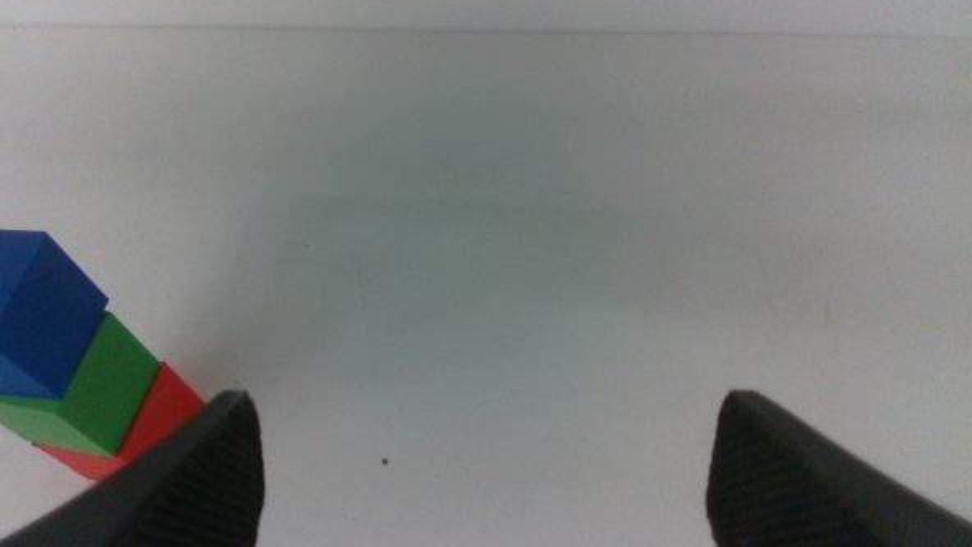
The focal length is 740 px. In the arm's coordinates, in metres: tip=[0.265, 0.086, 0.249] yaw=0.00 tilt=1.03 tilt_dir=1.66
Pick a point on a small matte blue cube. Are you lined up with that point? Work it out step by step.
Small matte blue cube: at (13, 306)
Where the gripper would land, going straight down: below the image
Gap right in the image ≈ -0.186 m
Gap up in the image ≈ 0.108 m
Image right, in the arm's axes = (cos(yaw), sin(yaw)) = (cos(0.00), sin(0.00)) = (1.000, 0.000)
Image up, in the arm's axes = (-sin(yaw), cos(yaw)) = (0.000, 1.000)
Move = gap right * image right + gap up * image up = -0.186 * (1.000, 0.000) + 0.108 * (0.000, 1.000) = (-0.186, 0.108) m
Target = tip + move = (0.265, 0.086) + (-0.186, 0.108) = (0.079, 0.194) m
Distance to move = sqrt((-0.186)^2 + 0.108^2) = 0.215 m
Lined up (within 0.02 m)? 0.215 >= 0.02, so no
